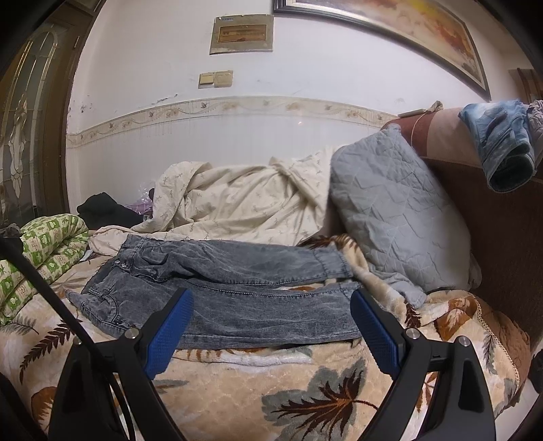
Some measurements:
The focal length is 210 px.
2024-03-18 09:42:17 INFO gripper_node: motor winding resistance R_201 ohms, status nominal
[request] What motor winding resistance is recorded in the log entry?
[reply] R_201 ohms
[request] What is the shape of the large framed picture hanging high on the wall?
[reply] It is rectangular.
[request] ok so the jeans @ 238,292 and the grey quilted pillow @ 396,211, which one is further away from the camera in this shot
[reply] That's the grey quilted pillow.
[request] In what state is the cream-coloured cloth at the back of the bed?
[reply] It is crumpled and loosely heaped.
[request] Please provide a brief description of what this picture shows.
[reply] A two-fingered black gripper is positioned before a bed with a leaf-patterned cover, on which lie a pair of jeans, a crumpled cream cloth and a grey cushion-like item.
